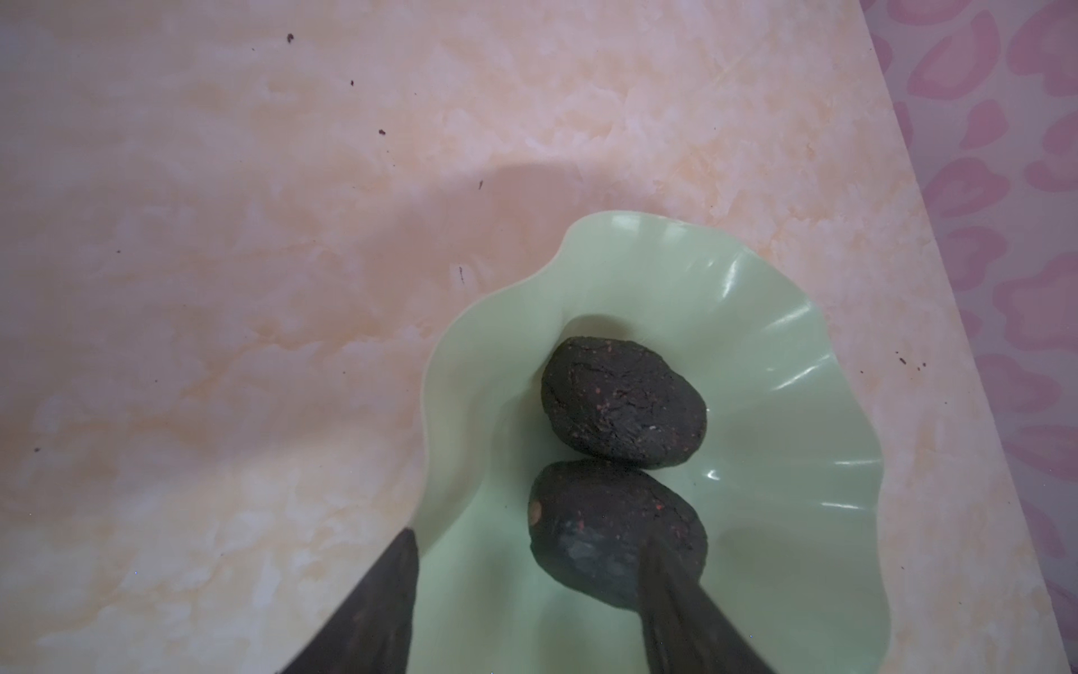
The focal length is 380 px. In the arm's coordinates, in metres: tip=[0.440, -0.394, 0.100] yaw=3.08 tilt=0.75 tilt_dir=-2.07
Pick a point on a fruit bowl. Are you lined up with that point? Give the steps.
Fruit bowl: pixel (657, 282)
Spot straight below the gripper: (467, 504)
Offset right in the image ≈ 0.080 m
Offset up in the image ≈ 0.088 m
Image right, in the arm's axes = (cos(yaw), sin(yaw)) = (cos(3.08), sin(3.08)) = (-0.998, 0.062)
Image up, in the arm's axes = (-sin(yaw), cos(yaw)) = (-0.062, -0.998)
Move = offset right × image right + offset up × image up = 0.080 × (-0.998, 0.062) + 0.088 × (-0.062, -0.998) = (-0.085, -0.083) m
New position = tip + move = (0.440, -0.394) + (-0.085, -0.083) = (0.355, -0.477) m
Distance to move = √((-0.085)² + (-0.083)²) = 0.119 m
Lined up (within 0.02 m)? 0.119 ≥ 0.02, so no
